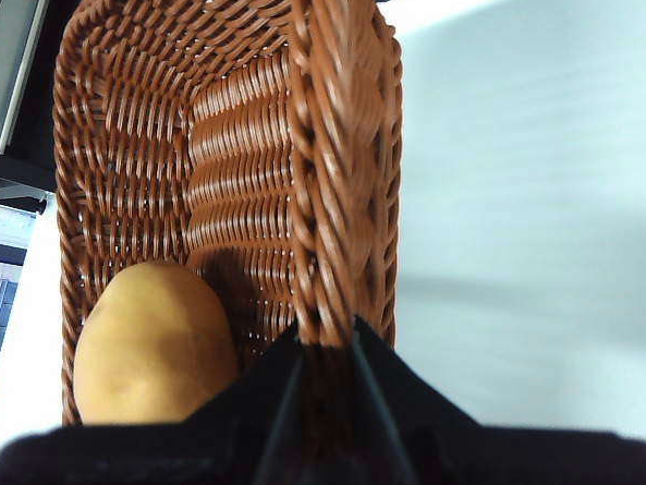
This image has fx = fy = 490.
Query: Between the point at x=217, y=1 and the point at x=563, y=320, which is further from where the shot was taken?
Result: the point at x=563, y=320
Query: The point at x=203, y=34: less than 45 cm from camera?
Result: yes
Query: From the camera, how far is the point at x=362, y=10? Measure in cm. No need to be exact.
Result: approx. 12 cm
Query: Where along the depth axis is the point at x=438, y=448, counting from the camera? Measure in cm. No need to be exact.
Result: approx. 6 cm
Query: Is the point at x=291, y=298 set back farther from the camera than the point at x=358, y=303?
Result: yes
Query: Find the distance between the point at x=438, y=448 and the point at x=291, y=298. Measure in cm. No need to be exact.
Result: approx. 15 cm
